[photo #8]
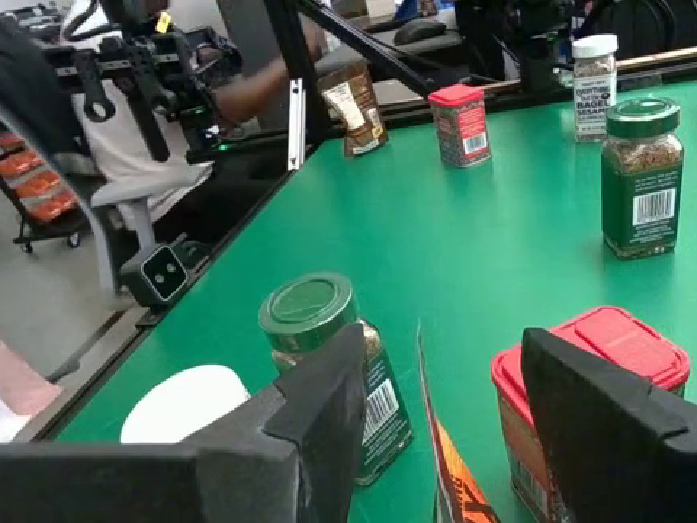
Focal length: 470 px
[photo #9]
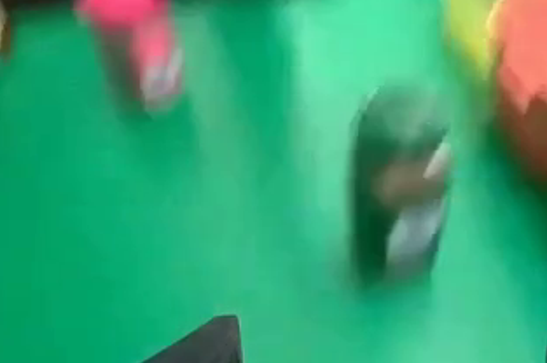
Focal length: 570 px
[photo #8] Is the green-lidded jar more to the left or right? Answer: right
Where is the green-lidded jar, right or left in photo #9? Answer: right
